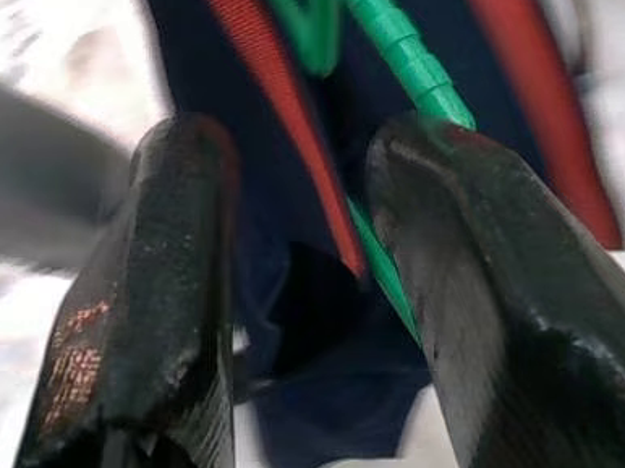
does pixel (8, 224) sit closer to the lens than pixel (543, 217) does
True or false?
False.
How far back is pixel (13, 135) relative to pixel (180, 272), as seen by the camera?
About 25.9 cm.
Say how far pixel (543, 217) is from pixel (8, 224).
About 32.5 cm.
Pixel (596, 268) is less than 10 cm from camera, true? True or false?
True.
What's the camera depth reading for pixel (159, 245)?
About 6.2 cm.
What's the z-distance of pixel (520, 214) from the camera?
About 6.7 cm.
how far apart pixel (596, 268) and pixel (159, 245)
About 4.2 cm.
Give me the direct distance from pixel (13, 135) to pixel (180, 272).
About 30.1 cm.
